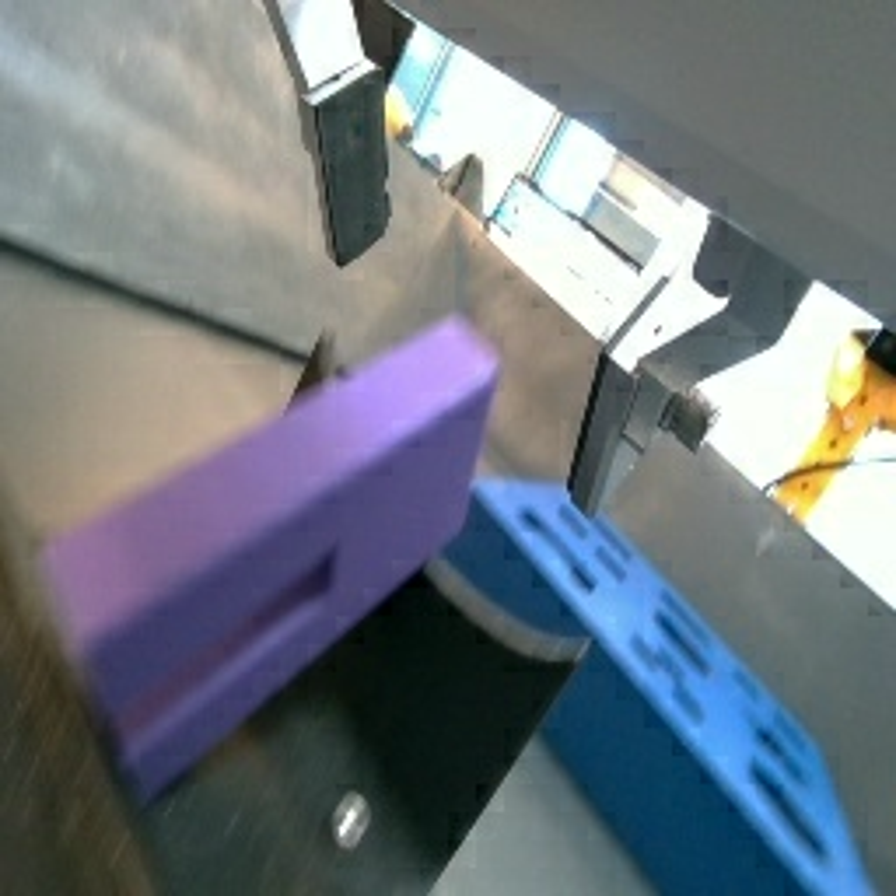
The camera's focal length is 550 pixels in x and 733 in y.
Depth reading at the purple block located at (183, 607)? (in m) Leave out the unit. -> 0.096
